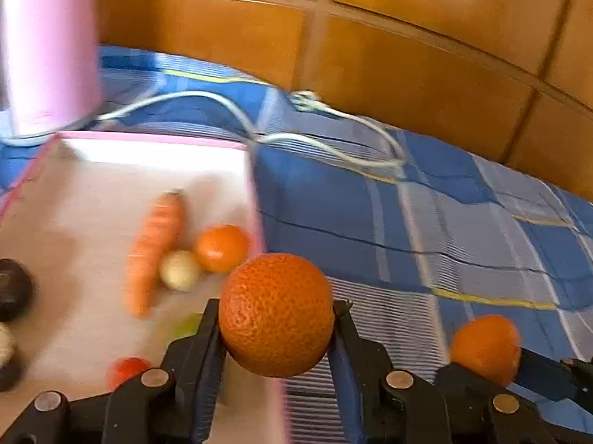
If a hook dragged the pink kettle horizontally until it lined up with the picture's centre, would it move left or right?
Right.

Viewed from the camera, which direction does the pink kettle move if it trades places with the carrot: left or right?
Right.

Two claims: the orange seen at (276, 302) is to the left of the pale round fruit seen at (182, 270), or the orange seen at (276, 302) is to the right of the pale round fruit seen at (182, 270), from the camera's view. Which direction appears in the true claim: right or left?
Right.

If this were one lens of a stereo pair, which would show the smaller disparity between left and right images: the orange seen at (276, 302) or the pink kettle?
The pink kettle.

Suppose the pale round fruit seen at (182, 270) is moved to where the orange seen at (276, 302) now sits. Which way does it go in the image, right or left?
Right.

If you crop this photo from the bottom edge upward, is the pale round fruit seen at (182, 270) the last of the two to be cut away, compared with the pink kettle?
No.

